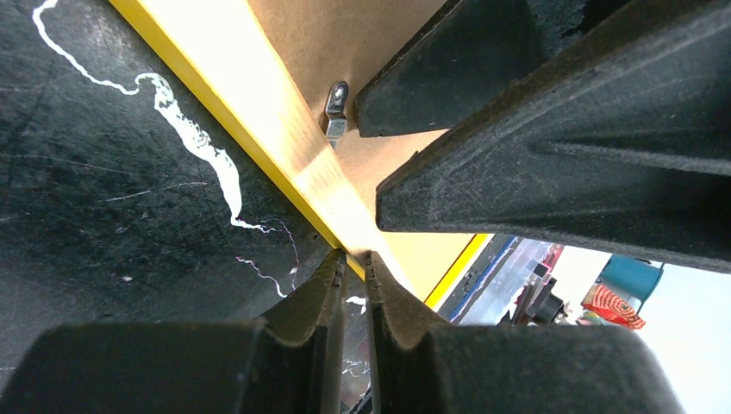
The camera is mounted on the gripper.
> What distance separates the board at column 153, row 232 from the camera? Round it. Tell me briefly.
Along the camera's viewing axis, the board at column 153, row 232 is 9cm out.
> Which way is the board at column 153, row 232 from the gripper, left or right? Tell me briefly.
The lateral correction needed for the board at column 153, row 232 is to the left.
